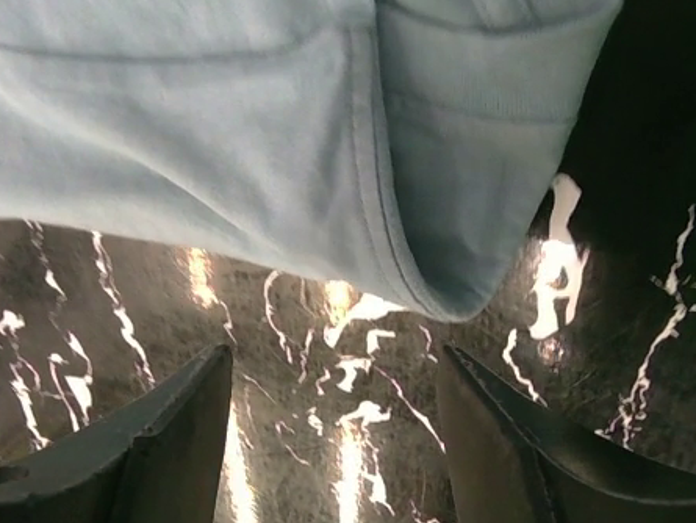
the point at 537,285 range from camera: 18.3 centimeters
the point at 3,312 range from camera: 30.0 centimeters
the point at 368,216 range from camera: 16.9 centimeters
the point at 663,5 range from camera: 14.2 centimeters
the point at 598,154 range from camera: 16.1 centimeters
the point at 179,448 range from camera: 9.9 centimeters
